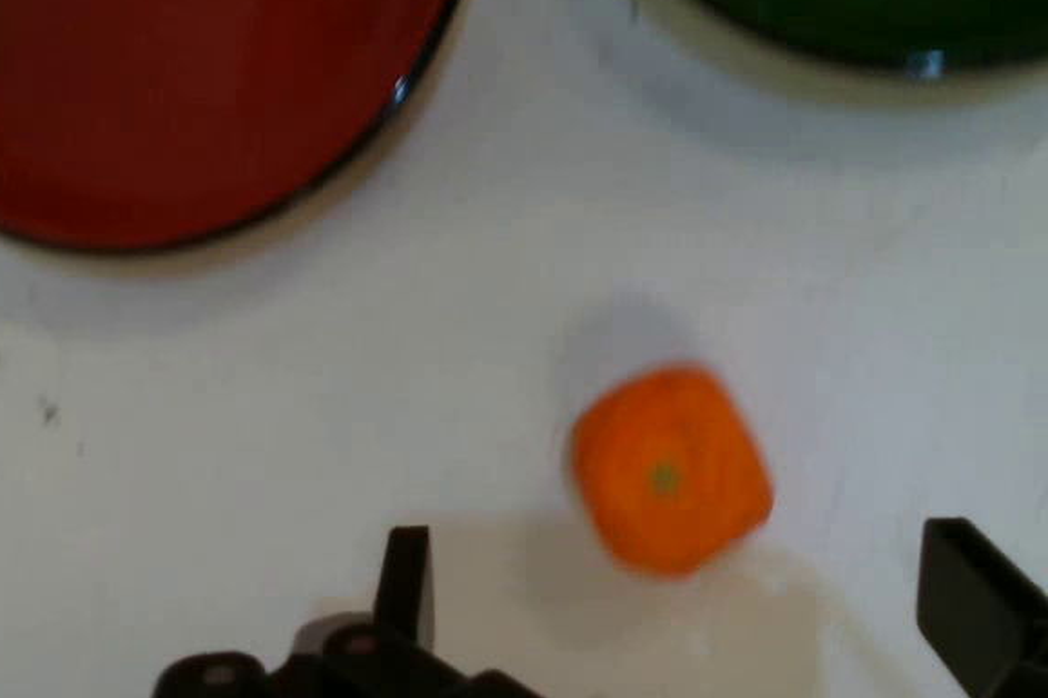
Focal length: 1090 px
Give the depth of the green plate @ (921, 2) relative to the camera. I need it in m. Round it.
Around 0.36 m.
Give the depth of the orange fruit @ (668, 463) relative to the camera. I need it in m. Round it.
Around 0.32 m.
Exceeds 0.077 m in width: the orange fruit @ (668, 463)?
No.
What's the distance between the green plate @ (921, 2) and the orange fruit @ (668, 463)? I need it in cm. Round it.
Around 18 cm.
